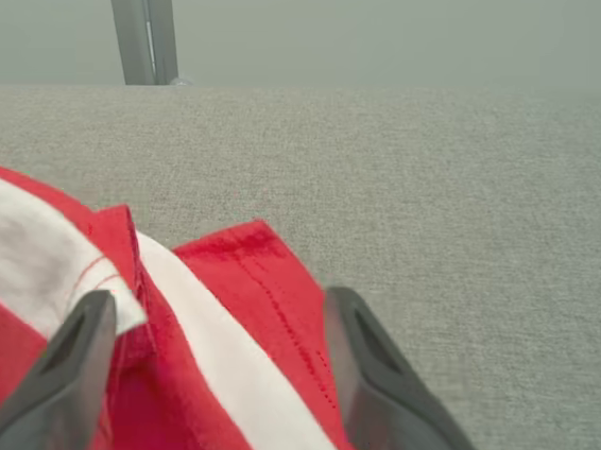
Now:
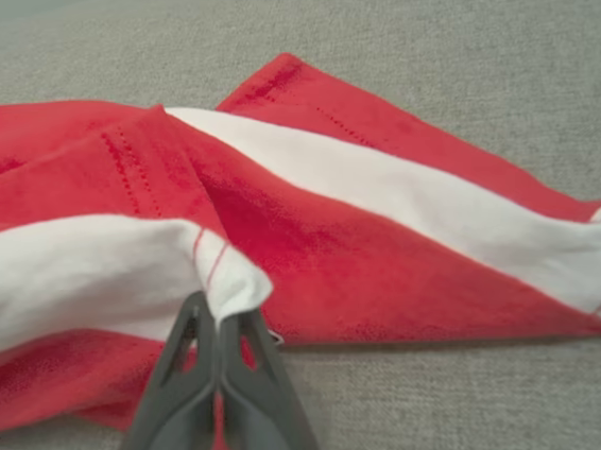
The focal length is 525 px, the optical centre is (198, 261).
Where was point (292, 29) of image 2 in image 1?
[101, 181]
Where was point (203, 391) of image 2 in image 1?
on the gripper
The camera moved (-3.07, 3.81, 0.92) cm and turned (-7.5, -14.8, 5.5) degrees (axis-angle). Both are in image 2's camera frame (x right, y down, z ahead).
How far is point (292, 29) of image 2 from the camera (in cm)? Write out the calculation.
Same point in image 1: (101, 181)
Lens distortion: small
Without the rotation = (101, 181) rotated by (7.5, 14.8, -5.5) degrees = (226, 114)
Parallax in y = 114 - 29 = 85 px
Pixels from centre = 114 - 261 = -147 px
Depth = (focal length * move down - pixels from centre * move ahead) / parallax = (525 * 3.81 - (-147) * 0.92) / 85 = (2000.25 - (-135.24)) / 85 = 2135.49 / 85 = 25.1 cm
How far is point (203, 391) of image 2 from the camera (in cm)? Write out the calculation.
Same point in image 1: it moves with the camera, so can't triangulate
Depth by eye ~ 7.7 cm
